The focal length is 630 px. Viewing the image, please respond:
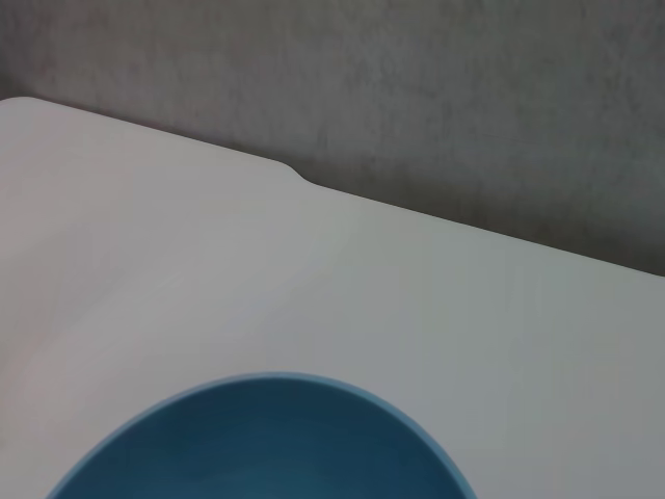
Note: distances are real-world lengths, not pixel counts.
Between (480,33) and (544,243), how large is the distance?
200mm

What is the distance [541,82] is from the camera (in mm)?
508

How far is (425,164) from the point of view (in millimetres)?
602

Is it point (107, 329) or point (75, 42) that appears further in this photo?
point (75, 42)

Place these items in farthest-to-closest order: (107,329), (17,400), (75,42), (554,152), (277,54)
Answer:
(75,42), (277,54), (554,152), (107,329), (17,400)

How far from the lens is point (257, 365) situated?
0.414 meters

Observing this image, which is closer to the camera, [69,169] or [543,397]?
[543,397]

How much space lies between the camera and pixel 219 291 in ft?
1.584

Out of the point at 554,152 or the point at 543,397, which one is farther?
the point at 554,152

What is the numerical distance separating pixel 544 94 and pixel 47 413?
0.428 m

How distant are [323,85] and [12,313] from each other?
0.337m

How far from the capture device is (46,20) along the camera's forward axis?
29.50 inches

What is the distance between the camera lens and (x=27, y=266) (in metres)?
0.509

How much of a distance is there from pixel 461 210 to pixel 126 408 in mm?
362

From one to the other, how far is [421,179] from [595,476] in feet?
1.100

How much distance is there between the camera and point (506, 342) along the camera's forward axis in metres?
0.436

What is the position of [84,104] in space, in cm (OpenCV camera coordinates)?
(-32.1, -18.5, 80.0)

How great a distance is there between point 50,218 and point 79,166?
0.110m

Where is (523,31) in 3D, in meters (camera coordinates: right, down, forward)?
(0.143, -0.171, 0.494)

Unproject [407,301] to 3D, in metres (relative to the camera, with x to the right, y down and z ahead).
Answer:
(0.052, 0.038, 0.474)

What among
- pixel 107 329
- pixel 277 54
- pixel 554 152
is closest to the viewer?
pixel 107 329

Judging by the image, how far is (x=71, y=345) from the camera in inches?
16.90

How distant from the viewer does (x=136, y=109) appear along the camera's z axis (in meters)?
0.758
